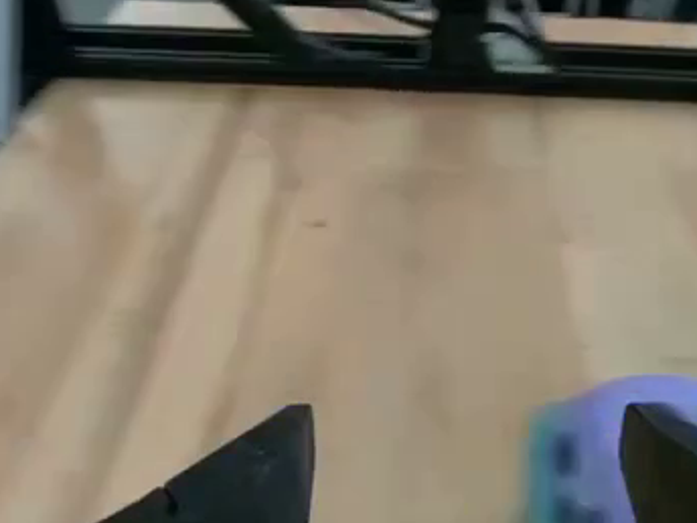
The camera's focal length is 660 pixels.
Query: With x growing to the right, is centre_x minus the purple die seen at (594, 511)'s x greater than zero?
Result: no
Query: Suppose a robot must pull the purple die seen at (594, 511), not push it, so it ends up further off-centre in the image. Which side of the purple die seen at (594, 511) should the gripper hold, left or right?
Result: right
